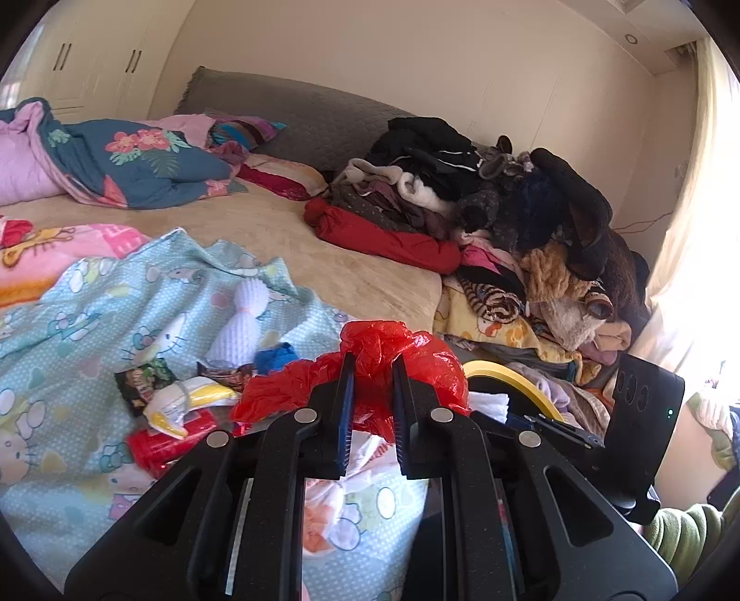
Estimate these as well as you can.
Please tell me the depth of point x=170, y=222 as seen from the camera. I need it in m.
0.576 m.
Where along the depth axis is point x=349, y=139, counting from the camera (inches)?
54.4 in.
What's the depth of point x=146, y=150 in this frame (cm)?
56.2 cm.
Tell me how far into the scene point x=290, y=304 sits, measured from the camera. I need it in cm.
44.8 cm.
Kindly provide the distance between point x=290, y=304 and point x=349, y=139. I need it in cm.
126.5 cm.
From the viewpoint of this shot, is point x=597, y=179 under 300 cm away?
Yes.
